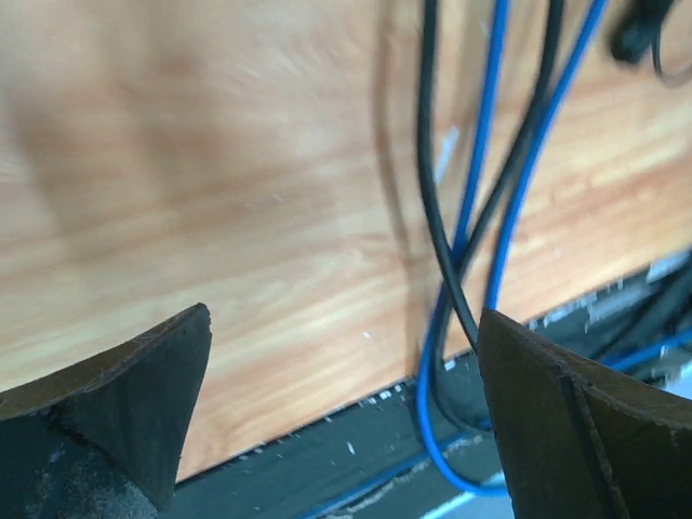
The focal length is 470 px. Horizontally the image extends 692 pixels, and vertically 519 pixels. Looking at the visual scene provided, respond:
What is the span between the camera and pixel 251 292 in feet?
0.630

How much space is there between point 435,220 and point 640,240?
169 millimetres

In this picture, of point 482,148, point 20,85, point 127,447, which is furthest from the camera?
point 482,148

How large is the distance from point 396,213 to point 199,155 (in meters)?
0.086

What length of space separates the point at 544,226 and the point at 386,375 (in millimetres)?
114

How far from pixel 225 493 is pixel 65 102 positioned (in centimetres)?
18.8

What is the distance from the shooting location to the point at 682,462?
6.0 cm

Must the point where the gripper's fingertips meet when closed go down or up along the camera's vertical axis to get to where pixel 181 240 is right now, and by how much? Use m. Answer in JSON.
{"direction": "up", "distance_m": 0.026}

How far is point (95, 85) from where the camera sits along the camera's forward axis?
0.142 m

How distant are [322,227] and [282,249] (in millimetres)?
19

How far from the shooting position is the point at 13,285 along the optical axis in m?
0.155

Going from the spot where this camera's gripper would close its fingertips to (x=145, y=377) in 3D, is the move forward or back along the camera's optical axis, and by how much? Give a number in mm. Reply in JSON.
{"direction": "back", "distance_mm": 49}

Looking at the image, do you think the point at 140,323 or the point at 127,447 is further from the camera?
the point at 140,323

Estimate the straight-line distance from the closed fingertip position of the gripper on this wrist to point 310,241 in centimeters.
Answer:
5.3

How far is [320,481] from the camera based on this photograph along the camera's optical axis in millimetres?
253

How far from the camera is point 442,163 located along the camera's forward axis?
0.204 m

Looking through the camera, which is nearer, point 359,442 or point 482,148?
point 482,148

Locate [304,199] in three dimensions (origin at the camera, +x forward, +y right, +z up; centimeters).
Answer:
(18.5, -1.6, 2.4)

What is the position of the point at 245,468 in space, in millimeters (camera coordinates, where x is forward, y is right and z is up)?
(229, -49, -103)

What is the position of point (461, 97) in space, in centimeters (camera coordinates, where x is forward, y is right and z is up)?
(19.5, 4.8, 6.7)

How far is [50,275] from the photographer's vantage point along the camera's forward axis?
0.158 meters

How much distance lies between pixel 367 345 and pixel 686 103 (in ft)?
0.711

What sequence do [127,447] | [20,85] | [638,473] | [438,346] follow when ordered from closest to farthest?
1. [638,473]
2. [127,447]
3. [20,85]
4. [438,346]

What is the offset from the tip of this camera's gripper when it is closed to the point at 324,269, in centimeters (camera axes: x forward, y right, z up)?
(5.2, -0.8, 1.4)

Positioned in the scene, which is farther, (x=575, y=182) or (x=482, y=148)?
(x=575, y=182)

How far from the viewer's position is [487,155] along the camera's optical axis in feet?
0.694

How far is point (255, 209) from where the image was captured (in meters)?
0.178
